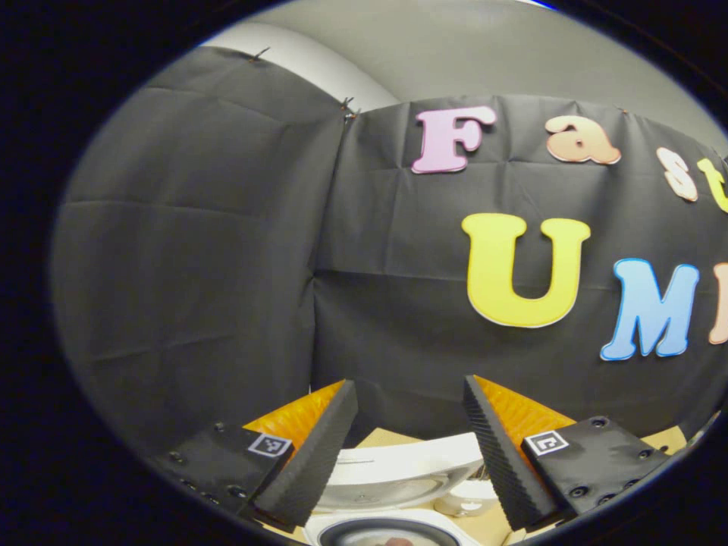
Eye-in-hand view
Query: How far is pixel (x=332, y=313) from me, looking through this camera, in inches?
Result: ~33.4in
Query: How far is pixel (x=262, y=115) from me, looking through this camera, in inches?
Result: ~25.5in
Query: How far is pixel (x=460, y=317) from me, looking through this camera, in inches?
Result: ~24.2in
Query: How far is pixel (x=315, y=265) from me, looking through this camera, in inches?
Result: ~35.8in
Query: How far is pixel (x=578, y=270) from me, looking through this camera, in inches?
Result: ~17.5in
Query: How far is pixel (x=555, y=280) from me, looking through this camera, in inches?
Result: ~19.0in
